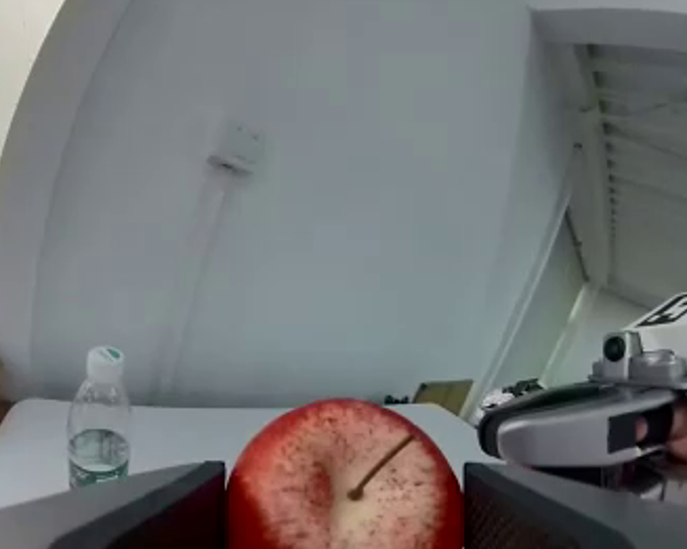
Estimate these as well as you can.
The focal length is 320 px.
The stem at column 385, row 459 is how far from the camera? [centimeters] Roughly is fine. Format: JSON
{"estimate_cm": 8}
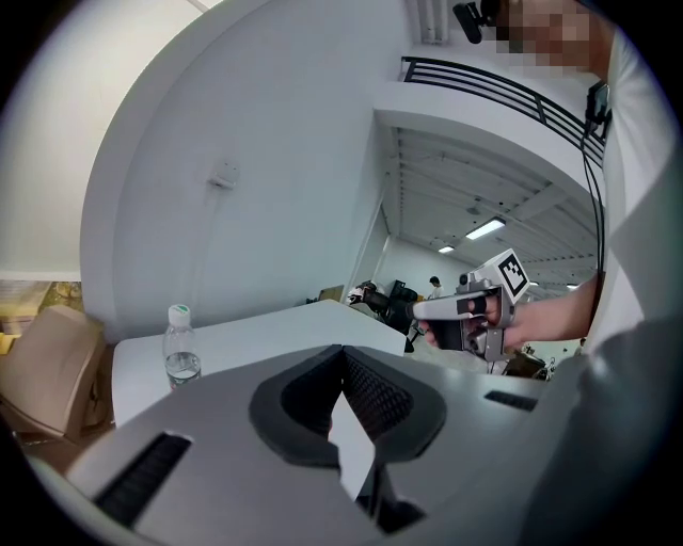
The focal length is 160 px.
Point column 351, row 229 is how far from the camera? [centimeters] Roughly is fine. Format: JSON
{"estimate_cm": 159}
